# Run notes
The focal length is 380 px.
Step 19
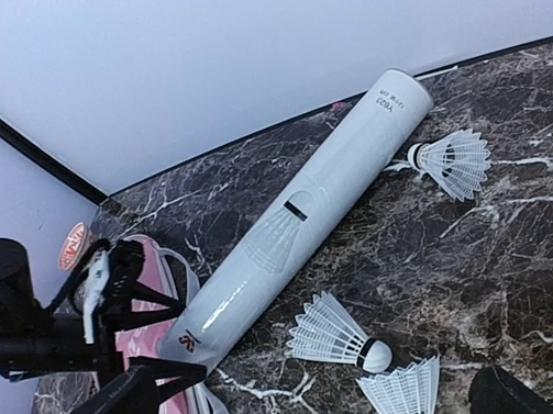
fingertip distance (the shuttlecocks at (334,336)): 202 mm
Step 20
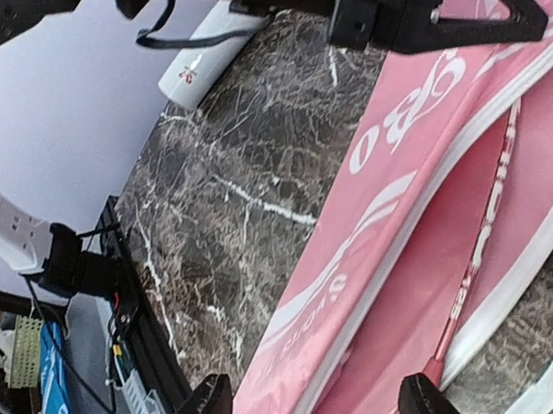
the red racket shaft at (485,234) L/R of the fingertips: Right
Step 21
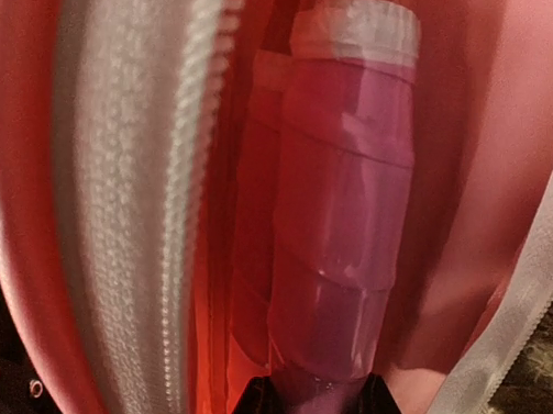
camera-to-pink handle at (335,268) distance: 68 mm
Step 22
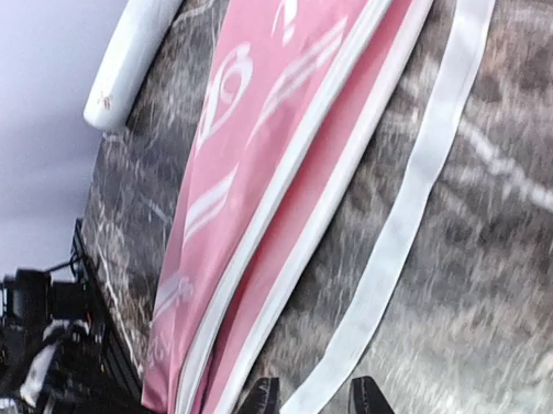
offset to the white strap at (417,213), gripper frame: Right by 48 mm, up by 7 mm, forward by 92 mm
